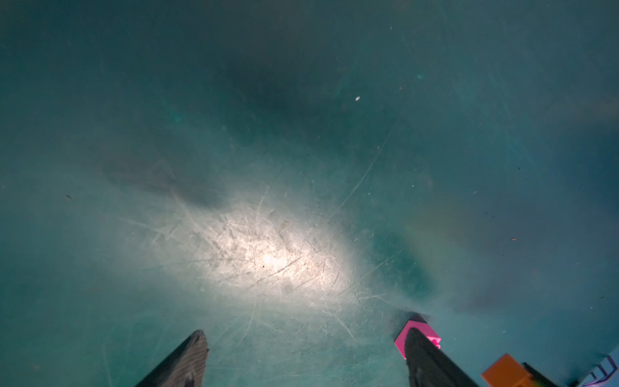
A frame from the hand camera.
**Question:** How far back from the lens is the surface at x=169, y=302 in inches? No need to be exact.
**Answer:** 6 inches.

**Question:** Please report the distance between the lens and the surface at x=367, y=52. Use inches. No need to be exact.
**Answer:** 5 inches.

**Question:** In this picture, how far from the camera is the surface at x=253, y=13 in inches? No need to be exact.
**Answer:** 4 inches.

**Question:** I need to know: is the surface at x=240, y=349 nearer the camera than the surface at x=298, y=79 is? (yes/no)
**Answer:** No.

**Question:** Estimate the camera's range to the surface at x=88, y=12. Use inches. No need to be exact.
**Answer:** 4 inches.

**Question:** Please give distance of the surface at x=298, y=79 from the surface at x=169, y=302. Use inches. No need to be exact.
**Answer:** 6 inches.

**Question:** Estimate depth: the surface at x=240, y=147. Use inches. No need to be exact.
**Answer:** 5 inches.

